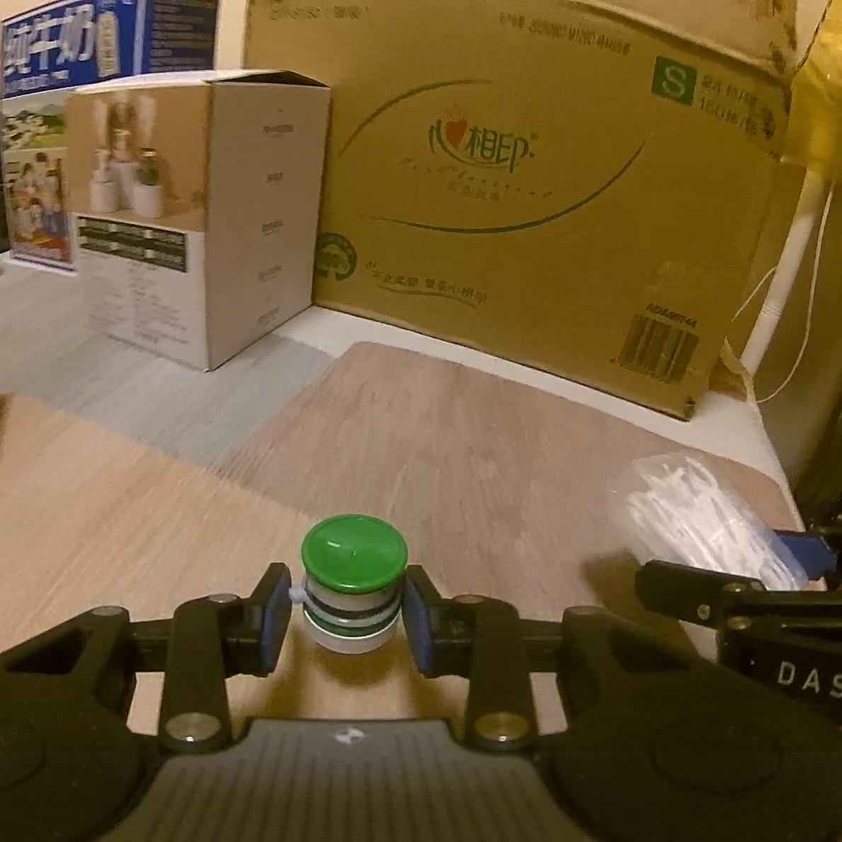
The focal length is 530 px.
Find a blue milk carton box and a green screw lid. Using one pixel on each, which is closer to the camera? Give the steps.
Blue milk carton box: pixel (62, 46), depth ≈ 30.2 cm
Green screw lid: pixel (352, 553), depth ≈ 14.2 cm
Depths: 14.2 < 30.2
Closer to the camera: green screw lid
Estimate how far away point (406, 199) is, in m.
0.34
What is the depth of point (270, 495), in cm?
24.8
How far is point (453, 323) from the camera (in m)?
0.38
